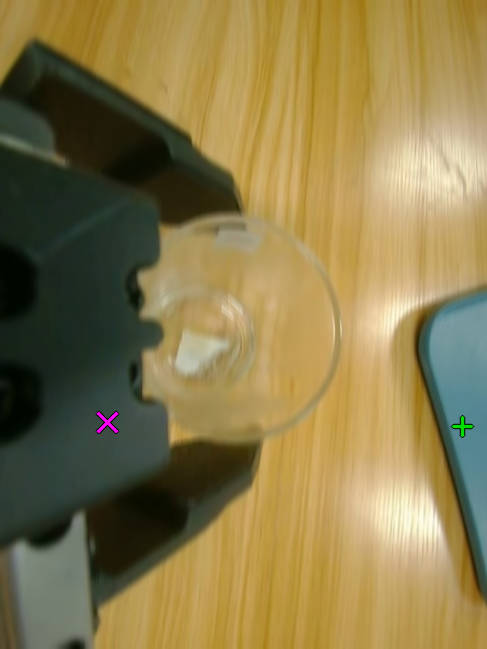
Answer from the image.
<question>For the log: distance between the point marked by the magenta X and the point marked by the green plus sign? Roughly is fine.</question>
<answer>26cm</answer>
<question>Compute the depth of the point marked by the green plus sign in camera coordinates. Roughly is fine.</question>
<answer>21cm</answer>
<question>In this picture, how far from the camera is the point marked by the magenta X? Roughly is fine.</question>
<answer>5cm</answer>
